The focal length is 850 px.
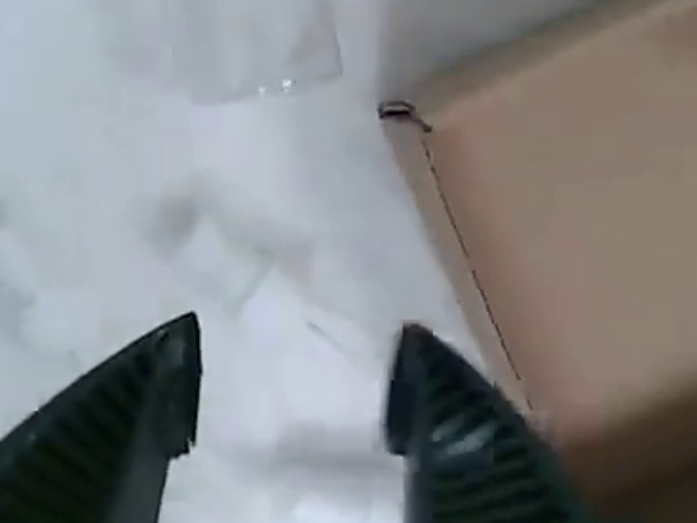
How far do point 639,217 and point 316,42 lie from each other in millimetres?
111

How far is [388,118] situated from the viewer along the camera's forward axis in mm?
247

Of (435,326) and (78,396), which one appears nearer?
(78,396)

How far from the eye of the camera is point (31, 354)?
0.818 feet

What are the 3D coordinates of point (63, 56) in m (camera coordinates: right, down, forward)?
(-0.080, -0.058, 0.236)

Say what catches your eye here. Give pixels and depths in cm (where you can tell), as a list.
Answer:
- clear bottle [232, 10]
- box [629, 242]: 27.1 cm

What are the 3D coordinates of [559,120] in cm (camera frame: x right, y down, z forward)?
(6.2, -4.1, 26.0)

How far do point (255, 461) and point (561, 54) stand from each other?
0.15 metres

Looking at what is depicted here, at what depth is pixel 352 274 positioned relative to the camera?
10.12 inches

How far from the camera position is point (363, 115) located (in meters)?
0.25

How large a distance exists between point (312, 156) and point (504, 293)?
74 mm

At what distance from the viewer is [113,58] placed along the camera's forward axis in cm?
23.7

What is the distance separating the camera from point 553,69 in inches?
9.55

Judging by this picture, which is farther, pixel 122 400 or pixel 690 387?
pixel 690 387

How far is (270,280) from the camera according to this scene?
0.829ft

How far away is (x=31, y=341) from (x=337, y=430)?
0.317 feet

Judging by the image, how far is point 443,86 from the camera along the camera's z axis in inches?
9.61
